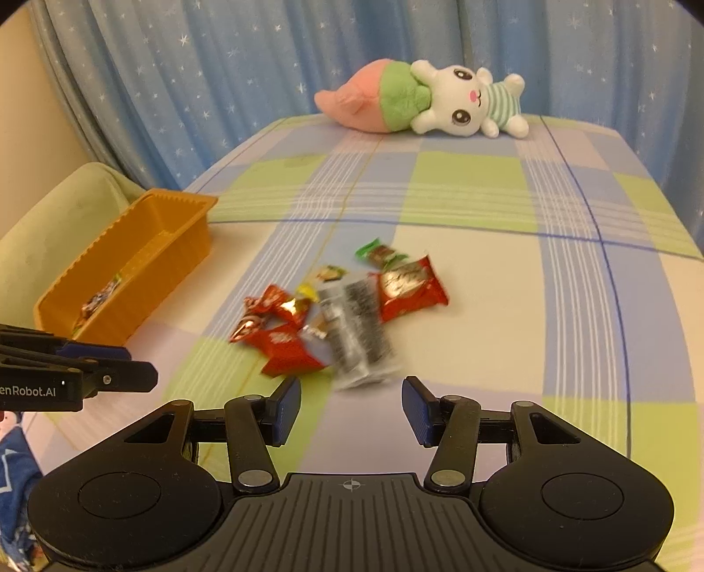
What's the range from the camera to the red candy at (412, 287)? Report lengths in mm. Digits only. 243
What's the range from the camera to the orange tray? Report lengths in mm. Digits only. 423
What's the range from the camera to the plush toy at (387, 96)? Report lengths in mm. Digits only. 425
how wide would u say the red candy at (412, 287) is
Report lengths in mm. Digits only. 47
